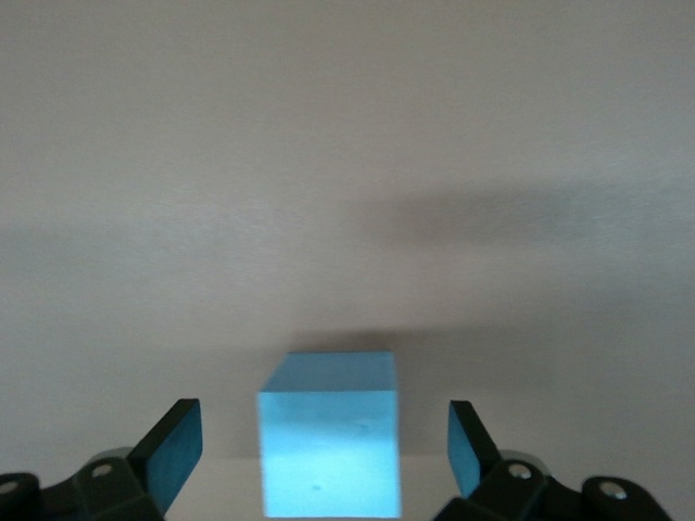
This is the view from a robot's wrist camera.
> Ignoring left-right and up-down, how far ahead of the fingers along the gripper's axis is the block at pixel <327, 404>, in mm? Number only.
20
